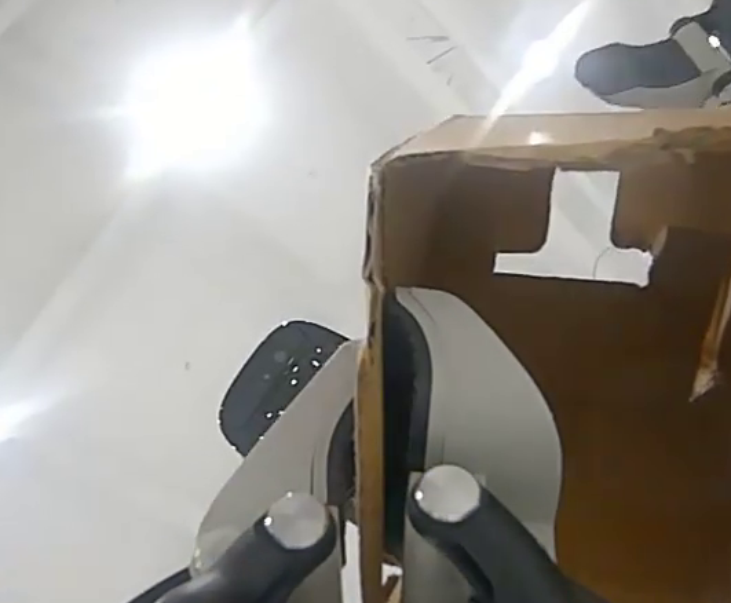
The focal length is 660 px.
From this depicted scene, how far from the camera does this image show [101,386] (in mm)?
3499

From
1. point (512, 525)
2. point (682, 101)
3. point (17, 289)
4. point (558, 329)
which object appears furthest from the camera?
point (17, 289)

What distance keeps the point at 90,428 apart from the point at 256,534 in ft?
12.331

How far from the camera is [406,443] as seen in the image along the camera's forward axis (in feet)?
0.365

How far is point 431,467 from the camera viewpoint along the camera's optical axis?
0.090m

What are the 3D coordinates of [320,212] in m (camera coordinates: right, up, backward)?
(-0.216, 0.504, -3.839)

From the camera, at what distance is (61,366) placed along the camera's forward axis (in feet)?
11.209

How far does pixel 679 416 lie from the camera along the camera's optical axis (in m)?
0.167

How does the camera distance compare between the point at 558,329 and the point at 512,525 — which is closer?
the point at 512,525

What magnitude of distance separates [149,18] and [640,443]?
12.506 ft

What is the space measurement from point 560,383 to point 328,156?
3766 mm

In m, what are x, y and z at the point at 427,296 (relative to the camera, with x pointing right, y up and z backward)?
(0.012, 0.001, -0.120)

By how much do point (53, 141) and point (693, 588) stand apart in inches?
144.98

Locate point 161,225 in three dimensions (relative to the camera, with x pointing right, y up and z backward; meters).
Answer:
(-1.054, 0.408, -3.556)

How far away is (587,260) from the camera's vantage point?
437.3cm

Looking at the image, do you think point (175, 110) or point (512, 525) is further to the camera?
point (175, 110)

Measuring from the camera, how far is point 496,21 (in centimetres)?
418.9

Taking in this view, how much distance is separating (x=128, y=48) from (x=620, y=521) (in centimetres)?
376.8

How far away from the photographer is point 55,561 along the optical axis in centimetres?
347.3

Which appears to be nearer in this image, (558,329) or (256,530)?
(256,530)

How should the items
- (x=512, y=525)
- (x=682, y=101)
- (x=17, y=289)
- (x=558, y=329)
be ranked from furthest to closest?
(x=17, y=289), (x=682, y=101), (x=558, y=329), (x=512, y=525)

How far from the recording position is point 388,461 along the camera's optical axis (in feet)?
0.361

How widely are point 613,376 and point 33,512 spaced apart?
12.721 feet
